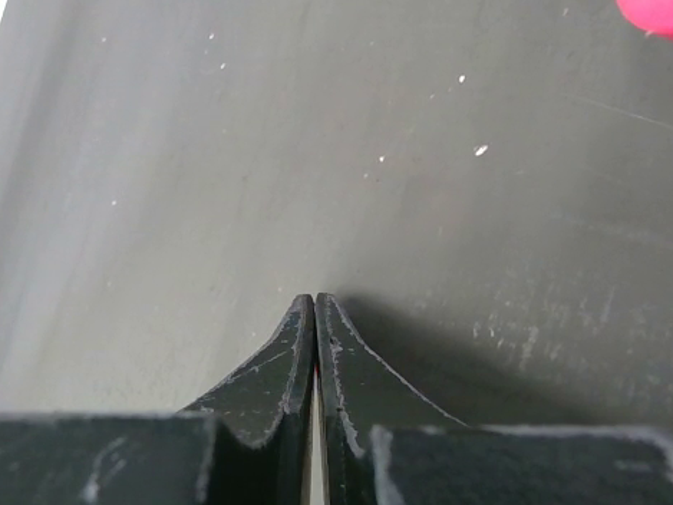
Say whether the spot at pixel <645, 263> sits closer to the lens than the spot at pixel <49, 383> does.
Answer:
Yes
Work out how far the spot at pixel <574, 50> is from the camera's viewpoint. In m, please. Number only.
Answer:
0.116
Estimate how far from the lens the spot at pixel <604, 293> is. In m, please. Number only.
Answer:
0.104
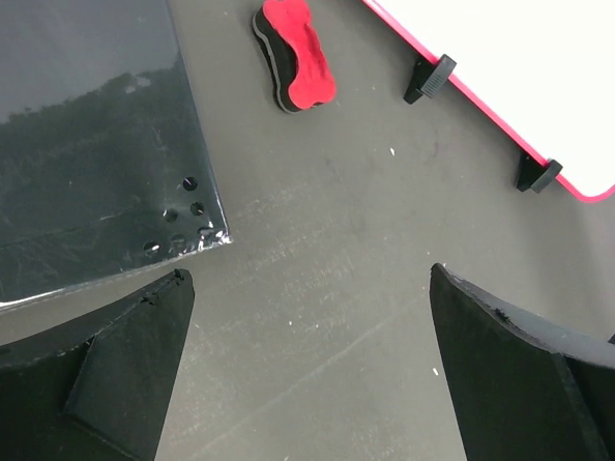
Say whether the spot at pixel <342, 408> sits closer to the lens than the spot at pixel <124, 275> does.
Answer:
No
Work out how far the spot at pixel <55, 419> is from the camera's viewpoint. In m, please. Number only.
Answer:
0.070
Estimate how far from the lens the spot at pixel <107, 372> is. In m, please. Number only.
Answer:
0.087
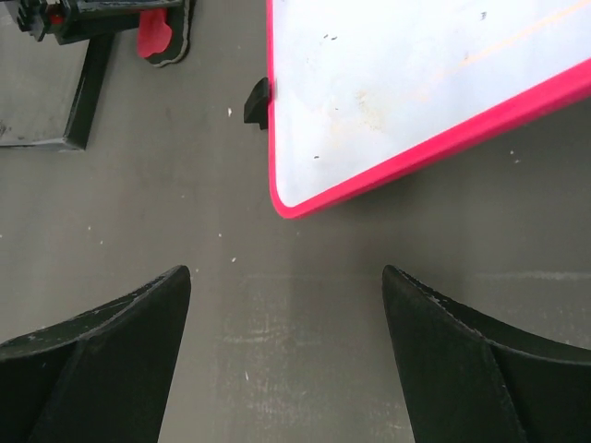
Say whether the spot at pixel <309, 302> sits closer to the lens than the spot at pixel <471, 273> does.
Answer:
No
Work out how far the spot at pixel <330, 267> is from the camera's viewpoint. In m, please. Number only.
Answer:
0.206
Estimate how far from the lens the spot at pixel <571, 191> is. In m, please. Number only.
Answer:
0.164
